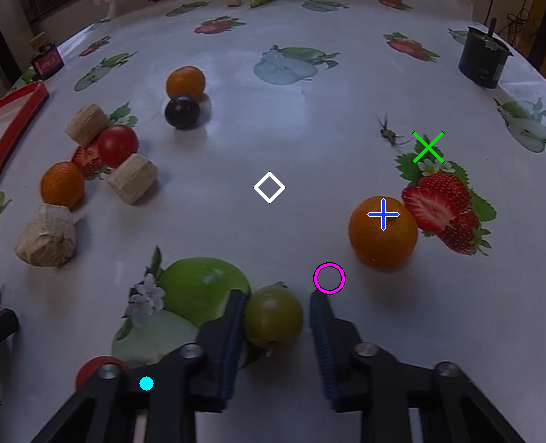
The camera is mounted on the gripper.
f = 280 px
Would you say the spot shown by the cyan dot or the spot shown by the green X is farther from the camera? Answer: The spot shown by the green X.
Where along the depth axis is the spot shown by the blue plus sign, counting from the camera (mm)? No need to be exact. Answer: 118 mm.
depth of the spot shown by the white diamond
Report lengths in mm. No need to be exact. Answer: 165 mm.
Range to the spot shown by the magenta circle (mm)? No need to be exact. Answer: 134 mm.
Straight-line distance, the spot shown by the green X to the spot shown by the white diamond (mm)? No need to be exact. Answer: 123 mm.
